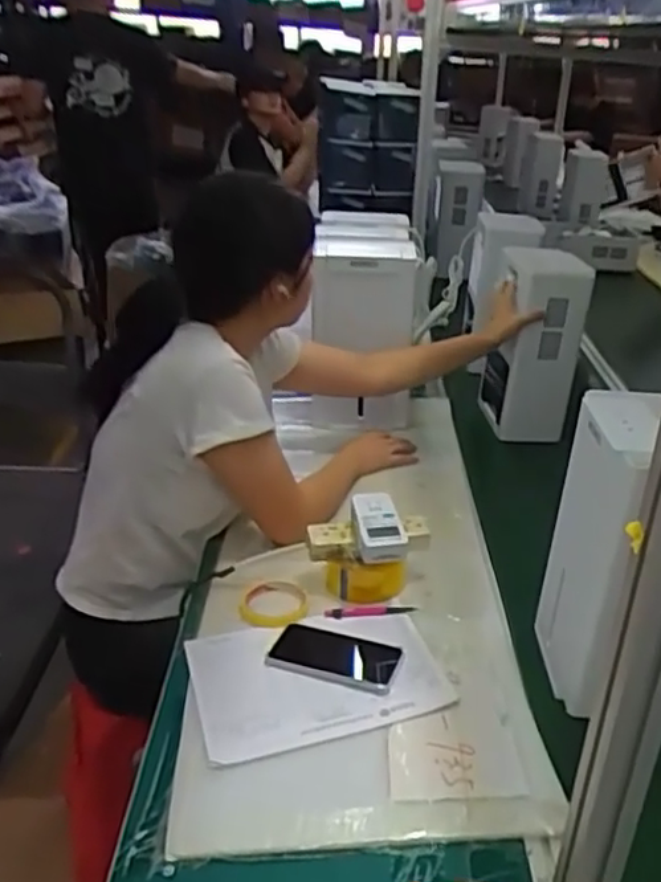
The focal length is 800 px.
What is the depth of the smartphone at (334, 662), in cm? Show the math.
Edges: (275, 642), (395, 673)
Real span across the view ≈ 15.7 cm
Span in the image = √((395 − 275)² + (673 − 642)²) = 124 px
Distance = focal length × real span / span in the image = 800 × 15.7 / 124 = 101.3 cm
